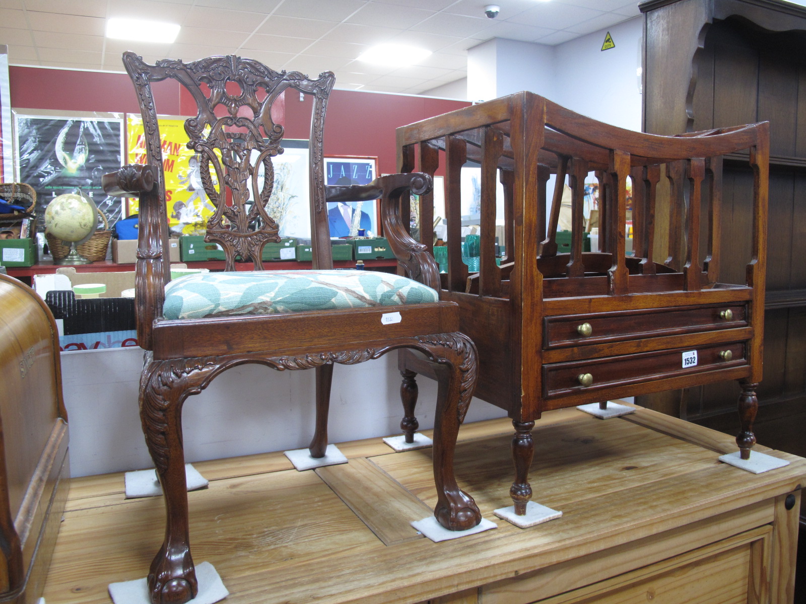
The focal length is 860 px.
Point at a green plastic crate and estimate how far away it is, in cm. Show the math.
Location: (334, 250)
Edge pixels: (296, 253), (351, 252)
Span in the image = √((351 − 296)² + (253 − 252)²) = 55 px
Actual span ≈ 27.1 cm
Depth = focal length × actual span / span in the image = 860 × 27.1 / 55 = 423.7 cm
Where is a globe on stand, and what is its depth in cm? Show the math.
Location: (72, 223)
Edge pixels: (70, 193), (73, 263)
Span in the image = √((73 − 70)² + (263 − 193)²) = 70 px
Actual span ≈ 30.7 cm
Depth = focal length × actual span / span in the image = 860 × 30.7 / 70 = 377.2 cm
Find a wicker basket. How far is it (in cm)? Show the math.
Location: (86, 247)
Edge pixels: (51, 251), (111, 237)
Span in the image = √((111 − 51)² + (251 − 237)²) = 62 px
Actual span ≈ 28.7 cm
Depth = focal length × actual span / span in the image = 860 × 28.7 / 62 = 398.1 cm
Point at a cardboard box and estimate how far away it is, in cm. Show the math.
Location: (131, 250)
Edge pixels: (112, 251), (178, 250)
Span in the image = √((178 − 112)² + (251 − 250)²) = 66 px
Actual span ≈ 30.5 cm
Depth = focal length × actual span / span in the image = 860 × 30.5 / 66 = 397.4 cm
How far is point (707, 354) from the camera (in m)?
2.460
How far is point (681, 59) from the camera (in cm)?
282.1
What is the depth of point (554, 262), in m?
2.645
